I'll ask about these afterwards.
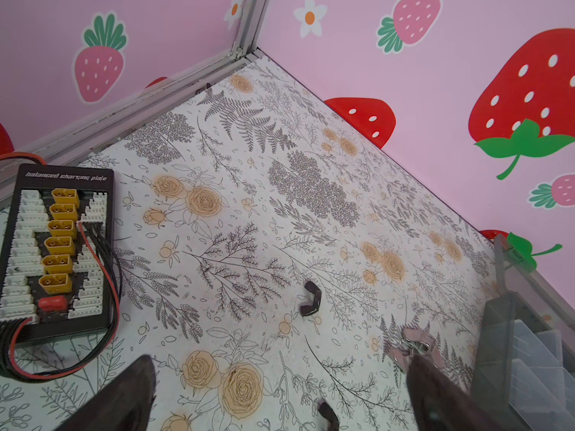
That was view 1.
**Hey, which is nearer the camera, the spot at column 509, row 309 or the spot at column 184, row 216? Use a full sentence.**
Of the two, the spot at column 509, row 309 and the spot at column 184, row 216, the one nearest the camera is the spot at column 184, row 216.

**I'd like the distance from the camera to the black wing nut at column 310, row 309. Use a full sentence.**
The black wing nut at column 310, row 309 has a depth from the camera of 27.9 cm.

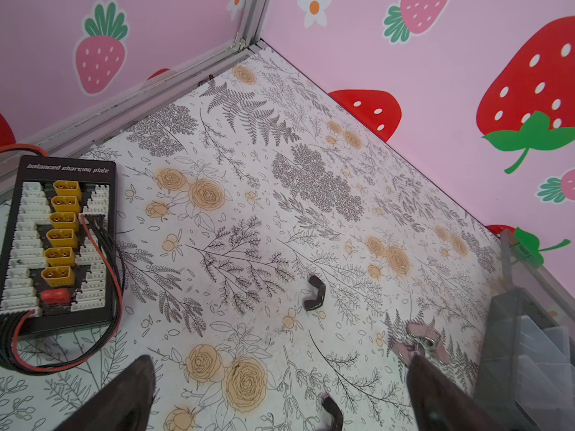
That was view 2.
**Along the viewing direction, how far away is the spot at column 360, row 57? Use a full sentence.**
The spot at column 360, row 57 appears at a camera distance of 49.6 cm.

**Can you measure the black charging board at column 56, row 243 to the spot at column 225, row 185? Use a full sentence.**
The actual distance between the black charging board at column 56, row 243 and the spot at column 225, row 185 is close to 16.5 cm.

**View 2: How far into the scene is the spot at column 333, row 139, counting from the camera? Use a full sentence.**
The range from the camera to the spot at column 333, row 139 is 45.7 cm.

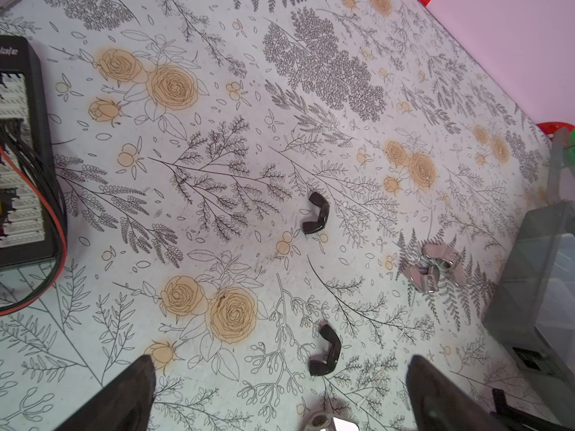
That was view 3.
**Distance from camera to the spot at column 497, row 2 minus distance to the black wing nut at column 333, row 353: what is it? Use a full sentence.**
Behind the black wing nut at column 333, row 353, at a greater camera distance, sits the spot at column 497, row 2, by 17.1 cm.

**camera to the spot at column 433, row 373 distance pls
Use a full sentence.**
The camera's distance to the spot at column 433, row 373 comes out to 7.9 cm.

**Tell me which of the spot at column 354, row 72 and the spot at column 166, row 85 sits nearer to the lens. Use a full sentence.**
The nearer to the camera, of the spot at column 354, row 72 and the spot at column 166, row 85, is the spot at column 166, row 85.

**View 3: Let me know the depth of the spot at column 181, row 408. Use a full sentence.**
The scene depth at the spot at column 181, row 408 is 17.4 cm.

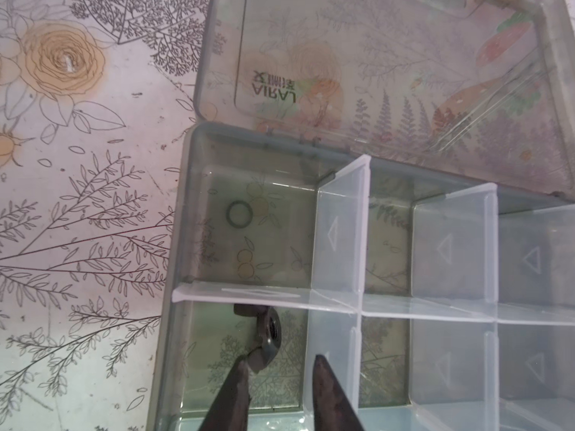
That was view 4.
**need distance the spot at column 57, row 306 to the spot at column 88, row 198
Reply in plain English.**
Straight-line distance, the spot at column 57, row 306 to the spot at column 88, row 198: 5.3 cm.

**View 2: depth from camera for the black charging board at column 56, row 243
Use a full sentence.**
The z-distance from the camera to the black charging board at column 56, row 243 is 19.4 cm.

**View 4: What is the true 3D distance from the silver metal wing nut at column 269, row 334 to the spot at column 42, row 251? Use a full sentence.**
The spot at column 42, row 251 lies at a distance from the silver metal wing nut at column 269, row 334 of about 12.1 cm.

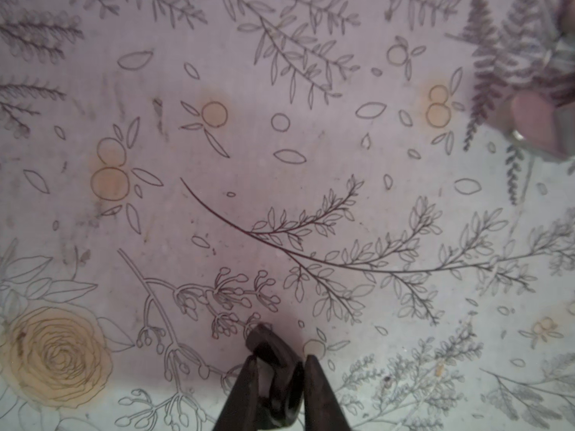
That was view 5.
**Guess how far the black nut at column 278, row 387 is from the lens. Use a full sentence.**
The camera sees the black nut at column 278, row 387 at a depth of 8.8 cm.

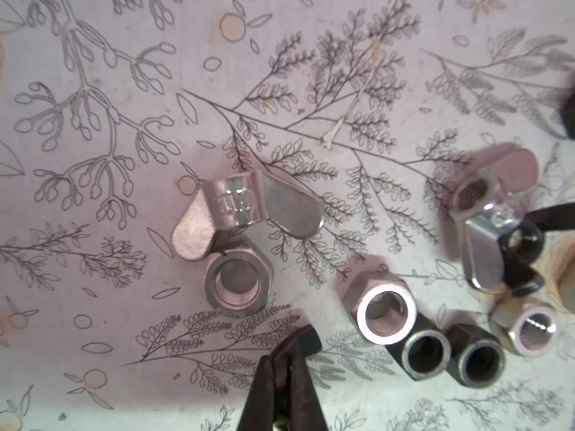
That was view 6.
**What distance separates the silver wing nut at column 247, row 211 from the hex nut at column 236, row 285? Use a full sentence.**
From the silver wing nut at column 247, row 211 to the hex nut at column 236, row 285 it is 3.2 cm.

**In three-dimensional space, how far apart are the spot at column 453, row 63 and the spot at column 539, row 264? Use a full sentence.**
Measured point to point, the spot at column 453, row 63 and the spot at column 539, row 264 are 9.0 cm apart.

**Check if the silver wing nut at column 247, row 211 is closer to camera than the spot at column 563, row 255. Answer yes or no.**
Yes.

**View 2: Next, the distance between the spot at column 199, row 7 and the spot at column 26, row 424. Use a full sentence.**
The distance from the spot at column 199, row 7 to the spot at column 26, row 424 is 48.2 cm.

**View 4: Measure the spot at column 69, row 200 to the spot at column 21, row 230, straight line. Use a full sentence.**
The vector from the spot at column 69, row 200 to the spot at column 21, row 230 has a length of 2.4 cm.

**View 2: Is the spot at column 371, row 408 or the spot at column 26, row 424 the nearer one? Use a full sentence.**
Of the two, the spot at column 371, row 408 and the spot at column 26, row 424, the one nearest the camera is the spot at column 26, row 424.

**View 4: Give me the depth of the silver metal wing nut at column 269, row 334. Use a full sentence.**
From where the picture was taken, the silver metal wing nut at column 269, row 334 is about 13.6 cm away.

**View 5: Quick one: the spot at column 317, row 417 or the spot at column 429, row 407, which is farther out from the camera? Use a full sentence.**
Out of the spot at column 429, row 407 and the spot at column 317, row 417, the one further from the camera is the spot at column 429, row 407.

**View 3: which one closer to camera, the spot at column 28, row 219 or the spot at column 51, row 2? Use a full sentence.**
The spot at column 28, row 219 and the spot at column 51, row 2 differ in depth, and the closer of them is the spot at column 28, row 219.

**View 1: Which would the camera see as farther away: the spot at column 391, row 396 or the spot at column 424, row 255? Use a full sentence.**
Between the spot at column 391, row 396 and the spot at column 424, row 255, the object deeper in the scene is the spot at column 424, row 255.

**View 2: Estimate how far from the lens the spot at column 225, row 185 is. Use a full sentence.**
The scene depth at the spot at column 225, row 185 is 31.1 cm.

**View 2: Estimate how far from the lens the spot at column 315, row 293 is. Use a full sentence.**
The spot at column 315, row 293 is at a depth of 29.3 cm.

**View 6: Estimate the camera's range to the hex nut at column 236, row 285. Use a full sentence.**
Measured from the camera, the hex nut at column 236, row 285 is 9.9 cm away.

